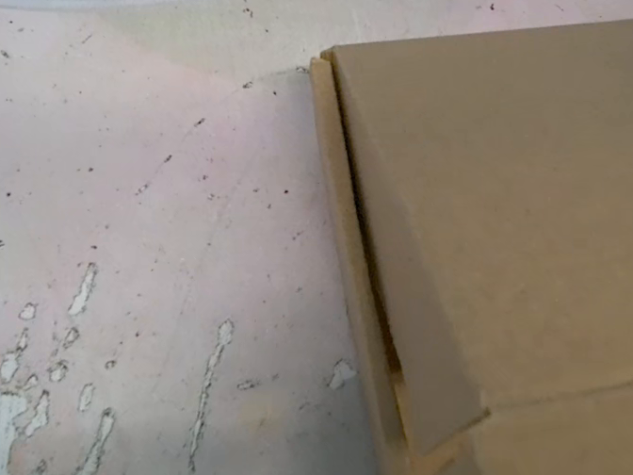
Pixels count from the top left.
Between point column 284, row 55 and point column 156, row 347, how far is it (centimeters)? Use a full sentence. A string stretched from point column 156, row 347 to point column 284, row 55 would measure 11.4 centimeters.
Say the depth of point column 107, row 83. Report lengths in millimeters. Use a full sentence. Measured from the camera, point column 107, row 83 is 244 millimeters away.
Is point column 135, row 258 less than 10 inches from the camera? yes
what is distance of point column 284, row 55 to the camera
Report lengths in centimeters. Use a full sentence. The z-distance from the camera to point column 284, row 55 is 24.9 centimeters.
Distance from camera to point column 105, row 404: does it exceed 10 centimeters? yes
